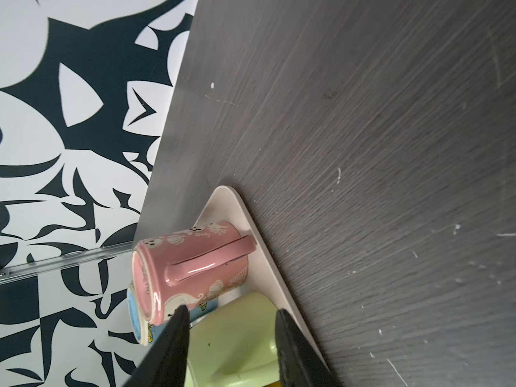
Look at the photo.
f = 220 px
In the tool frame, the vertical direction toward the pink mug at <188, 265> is down.
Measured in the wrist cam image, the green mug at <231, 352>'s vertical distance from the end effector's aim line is 0.12 m down.
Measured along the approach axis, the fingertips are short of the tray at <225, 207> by 0.20 m.
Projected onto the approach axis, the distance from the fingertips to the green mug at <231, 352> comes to 0.05 m.
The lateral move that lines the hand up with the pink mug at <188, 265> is 0.05 m to the left.
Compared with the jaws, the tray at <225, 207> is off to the left.
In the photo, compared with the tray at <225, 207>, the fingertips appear lower.
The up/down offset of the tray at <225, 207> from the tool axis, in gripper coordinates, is 0.06 m down.
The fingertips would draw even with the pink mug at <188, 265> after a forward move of 0.10 m.
